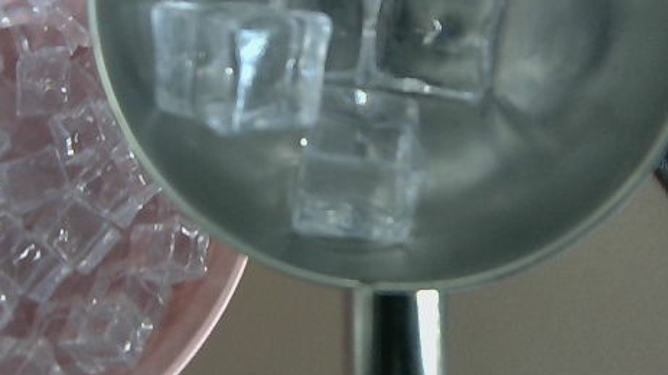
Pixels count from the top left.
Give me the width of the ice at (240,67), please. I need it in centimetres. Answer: 3.1 cm
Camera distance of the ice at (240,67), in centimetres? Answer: 12.0 cm
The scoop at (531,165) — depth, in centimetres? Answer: 11.3 cm
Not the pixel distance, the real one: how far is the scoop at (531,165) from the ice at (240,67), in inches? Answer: 2.1 in
